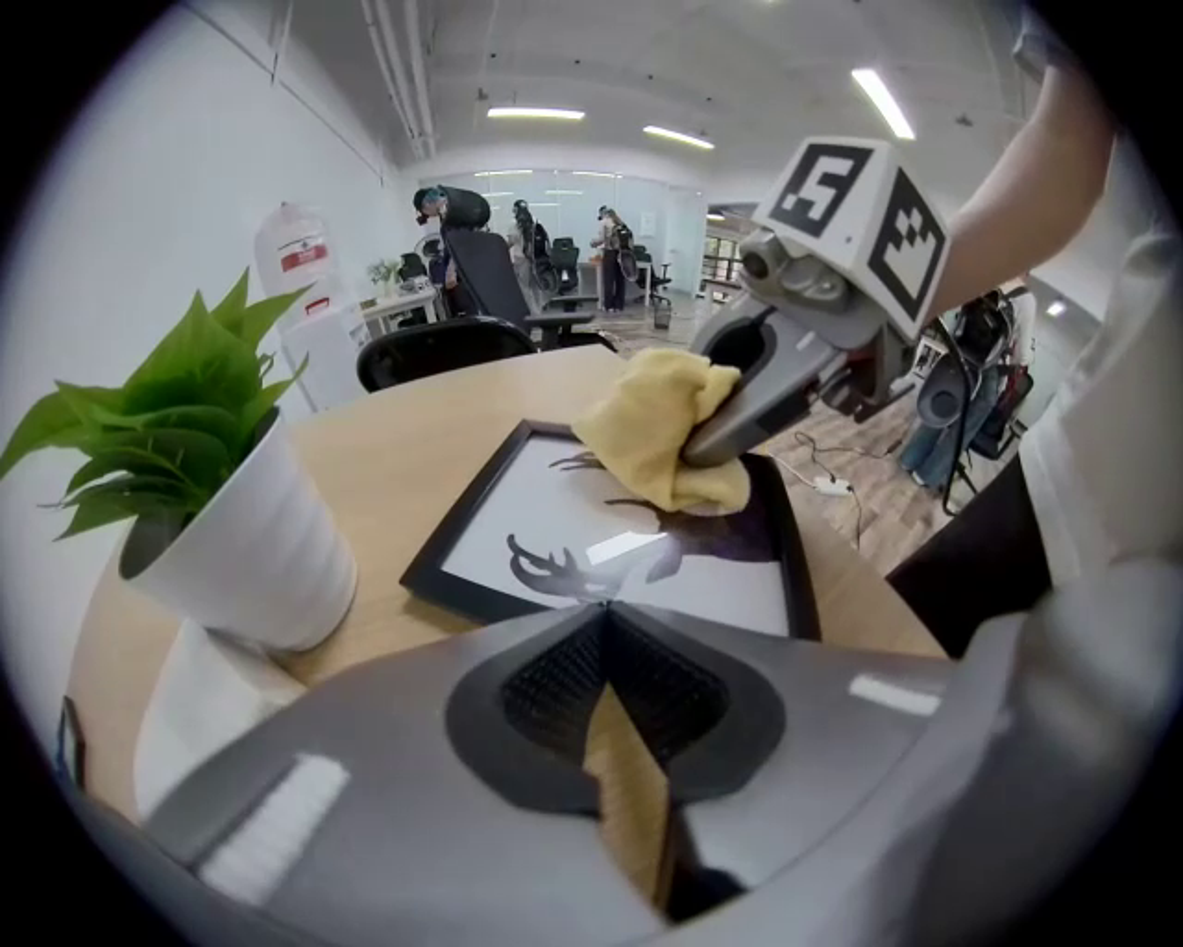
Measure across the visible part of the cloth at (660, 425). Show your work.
Real span ≈ 8.9 cm
Opposite edges: (660, 348), (660, 509)
Apparent span = 509 - 348 = 161 px
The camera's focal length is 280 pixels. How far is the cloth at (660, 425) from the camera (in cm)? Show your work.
Depth = focal length × real span / apparent span = 280 × 8.9 / 161 = 15.5 cm
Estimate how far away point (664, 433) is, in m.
0.146
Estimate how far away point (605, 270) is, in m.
3.615
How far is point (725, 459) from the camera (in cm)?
15.2
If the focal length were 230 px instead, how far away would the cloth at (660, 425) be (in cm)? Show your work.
Depth = focal length × real span / apparent span = 230 × 8.9 / 161 = 12.7 cm
